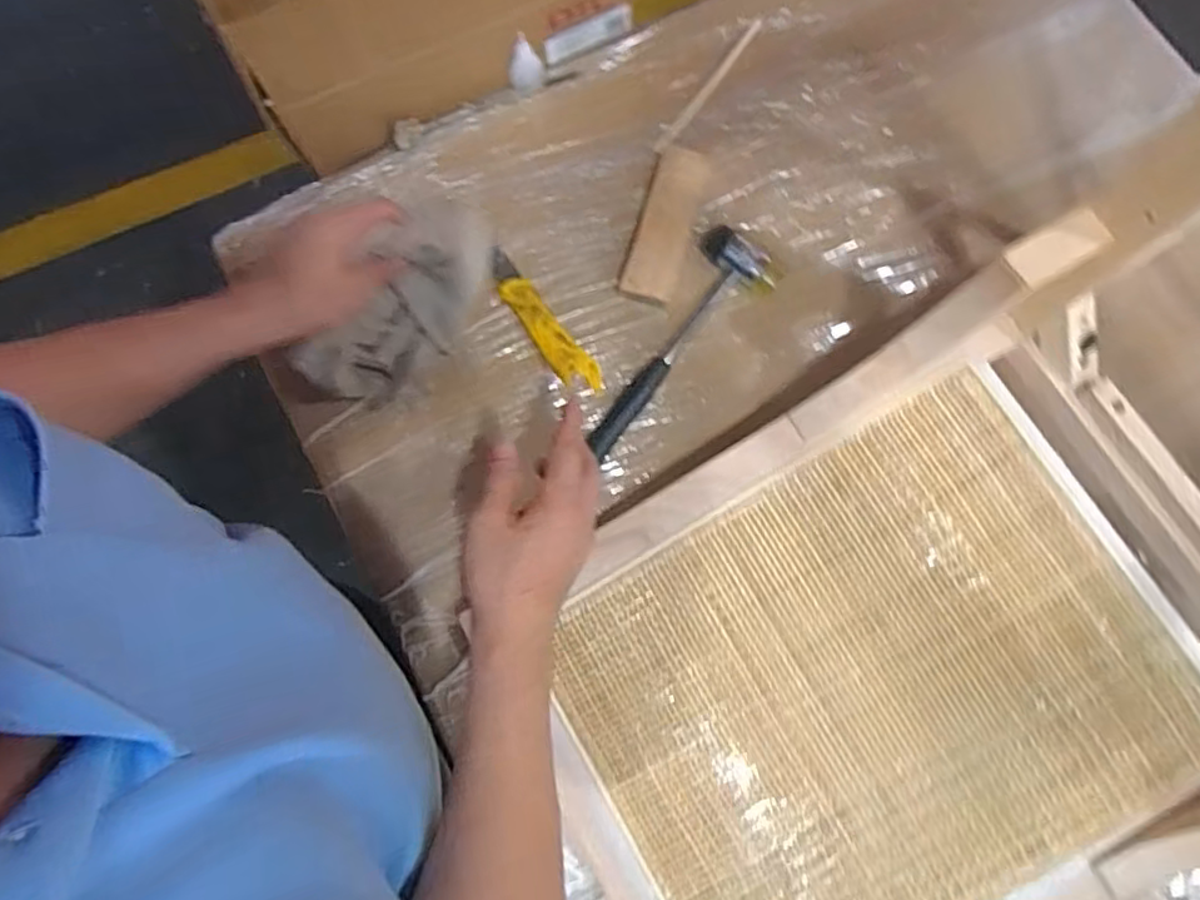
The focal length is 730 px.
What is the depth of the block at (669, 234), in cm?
73.9
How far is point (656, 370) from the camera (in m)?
0.681
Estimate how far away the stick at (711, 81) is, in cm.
78.5
